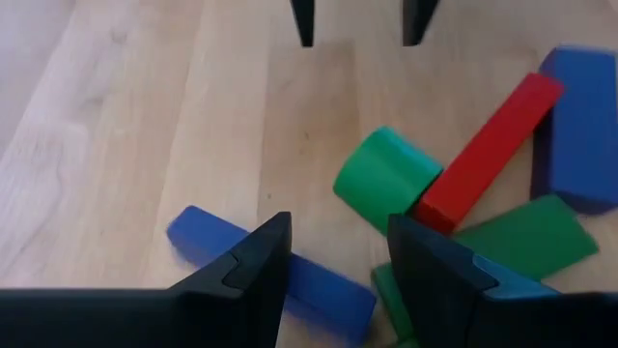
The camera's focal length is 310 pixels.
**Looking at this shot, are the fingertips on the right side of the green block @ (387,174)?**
No

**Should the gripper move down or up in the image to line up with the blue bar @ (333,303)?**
Down

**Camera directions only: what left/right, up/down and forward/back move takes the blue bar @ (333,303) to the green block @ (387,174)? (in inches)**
0.9 inches right, then 1.6 inches up, then 0.8 inches forward

